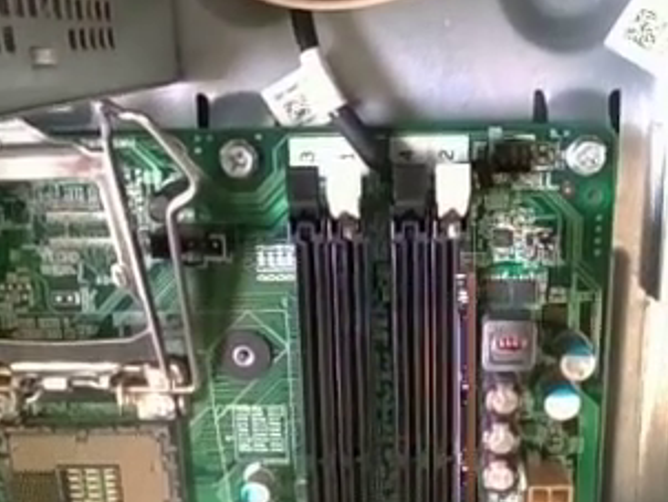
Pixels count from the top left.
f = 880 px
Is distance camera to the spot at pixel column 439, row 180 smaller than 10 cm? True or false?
False
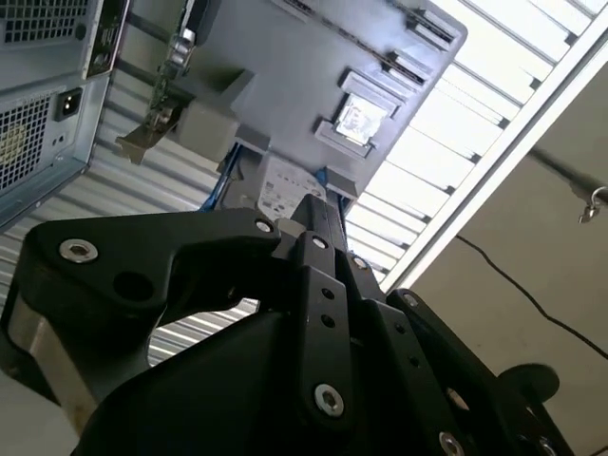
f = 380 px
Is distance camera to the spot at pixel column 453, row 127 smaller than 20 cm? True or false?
False
